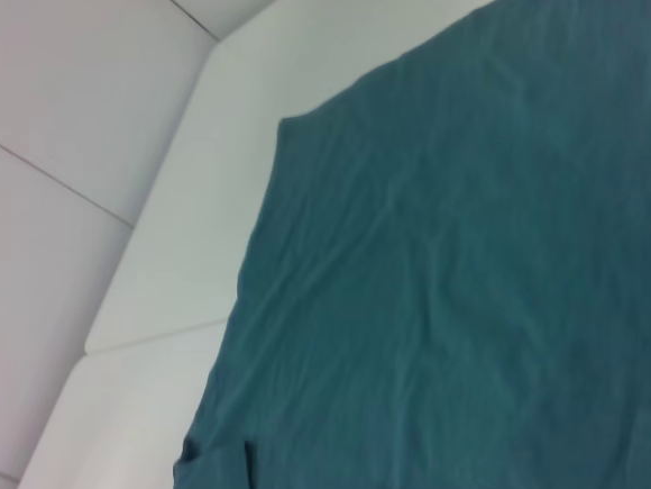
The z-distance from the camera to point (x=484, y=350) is 42.5 centimetres.
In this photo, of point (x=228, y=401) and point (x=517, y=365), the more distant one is point (x=228, y=401).
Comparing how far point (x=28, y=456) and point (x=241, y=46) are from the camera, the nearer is point (x=28, y=456).
